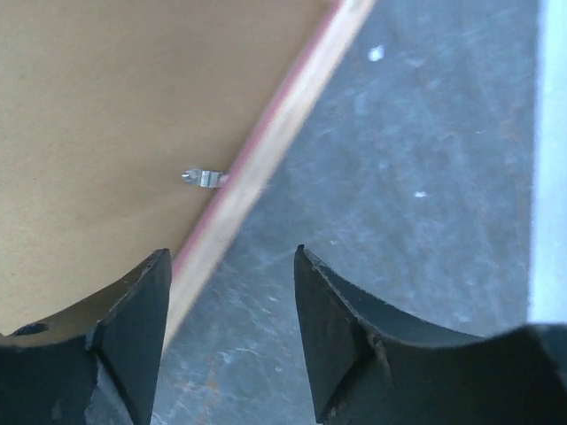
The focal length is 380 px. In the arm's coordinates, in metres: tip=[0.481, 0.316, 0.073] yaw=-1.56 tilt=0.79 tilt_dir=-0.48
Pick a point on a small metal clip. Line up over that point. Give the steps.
Small metal clip: pixel (200, 177)
Going straight down, the gripper lands at: (192, 229)
Offset right in the image ≈ 0.004 m
Offset up in the image ≈ 0.026 m
Image right, in the arm's axes = (cos(yaw), sin(yaw)) = (cos(-1.56), sin(-1.56)) = (0.011, -1.000)
Image up, in the arm's axes = (-sin(yaw), cos(yaw)) = (1.000, 0.011)
Move = offset right · image right + offset up · image up = 0.004 · (0.011, -1.000) + 0.026 · (1.000, 0.011) = (0.026, -0.004) m
New position = tip + move = (0.481, 0.316) + (0.026, -0.004) = (0.507, 0.312) m
Distance to move = √(0.026² + (-0.004)²) = 0.026 m
Lined up before the move (within 0.02 m)? 0.026 ≥ 0.02, so no
